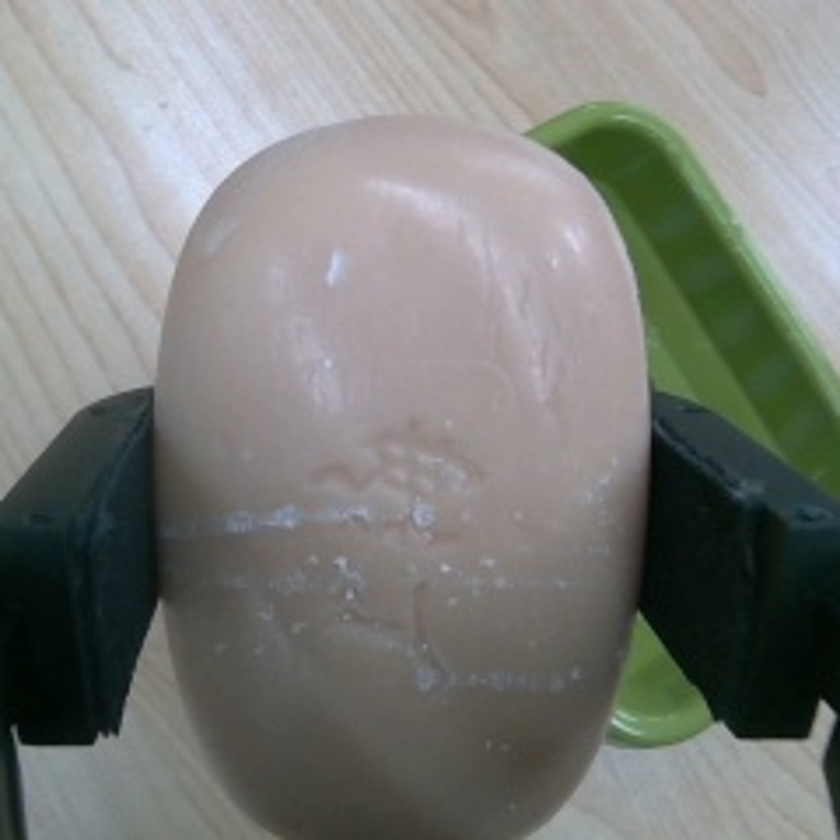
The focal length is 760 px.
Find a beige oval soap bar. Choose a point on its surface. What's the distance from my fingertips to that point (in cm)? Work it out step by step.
Where the fingertips would meet: pixel (404, 477), depth ≈ 11.2 cm
Beige oval soap bar: pixel (404, 411), depth ≈ 7.9 cm
Ahead = object depth - fingertip depth = 7.9 - 11.2 = -3.3 cm
Right of the fingertips ≈ -0.3 cm
Down from the fingertips ≈ -0.9 cm
Total distance = sqrt(ahead^2 + right^2 + down^2) = sqrt((-3.3)^2 + (-0.3)^2 + (-0.9)^2) = 3.4 cm
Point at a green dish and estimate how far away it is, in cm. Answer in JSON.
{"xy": [736, 355], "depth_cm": 18.2}
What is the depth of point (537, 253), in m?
0.080
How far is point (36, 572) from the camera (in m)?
0.069
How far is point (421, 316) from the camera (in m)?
0.079
